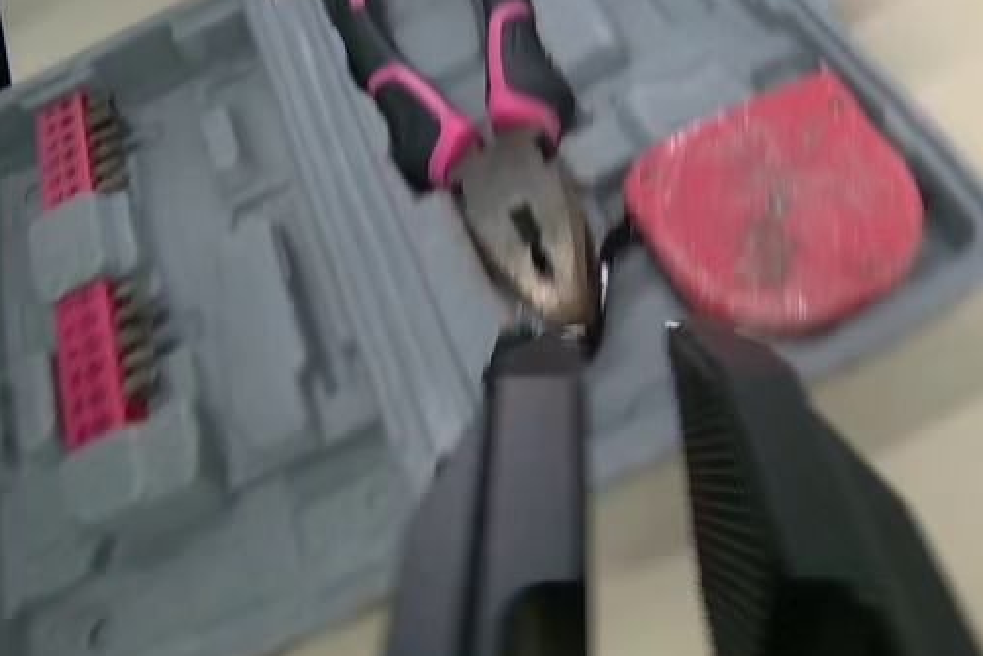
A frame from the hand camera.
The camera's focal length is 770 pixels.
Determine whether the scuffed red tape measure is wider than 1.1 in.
yes

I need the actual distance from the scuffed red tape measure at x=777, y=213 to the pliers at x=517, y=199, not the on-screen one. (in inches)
approx. 2.5 in

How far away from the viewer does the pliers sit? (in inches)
approx. 7.6 in

